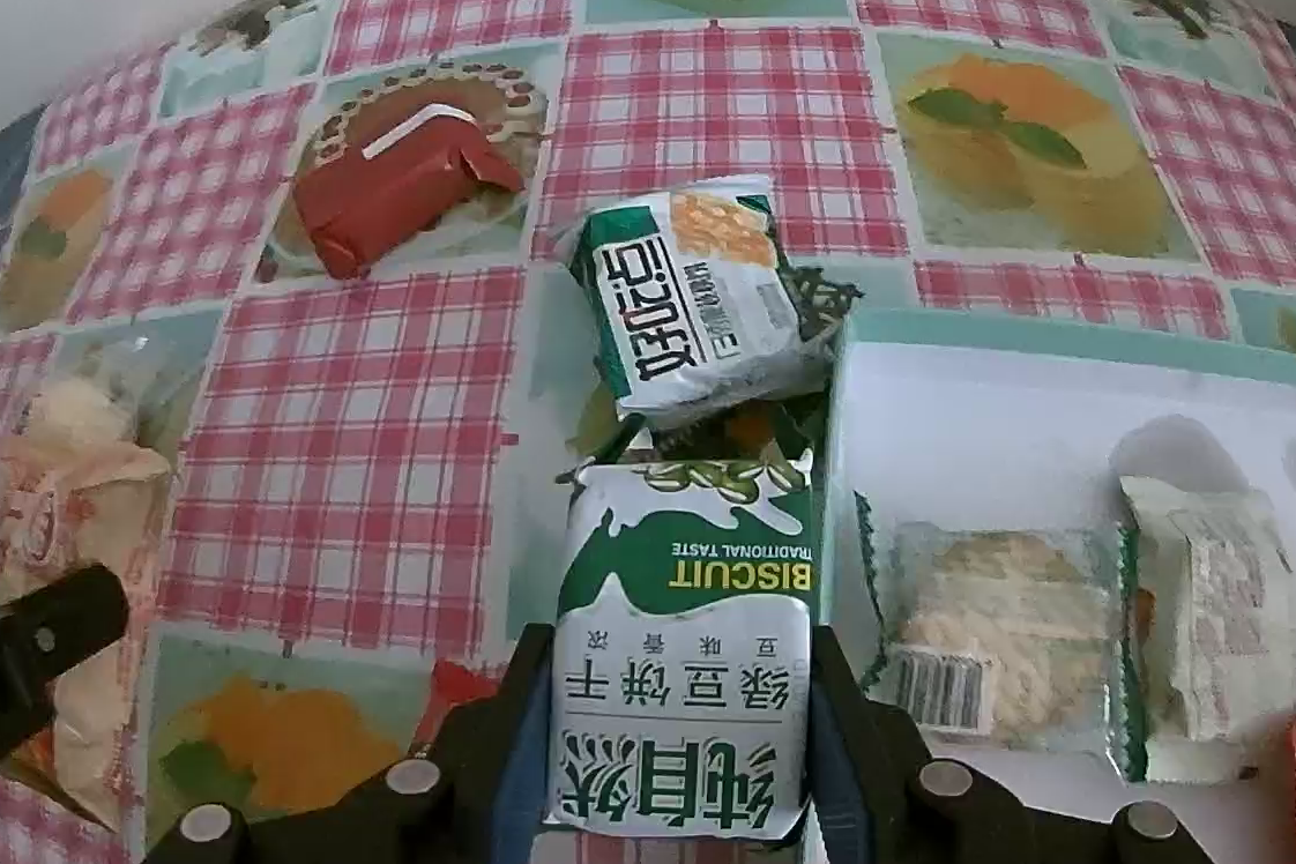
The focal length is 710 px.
1. If the robot was trying to centre the red snack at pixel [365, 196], did its aim overshoot to the left?
no
2. If the red snack were slid sideways to the nearer side edge of the photo, which edge would it reach, right or left?
left
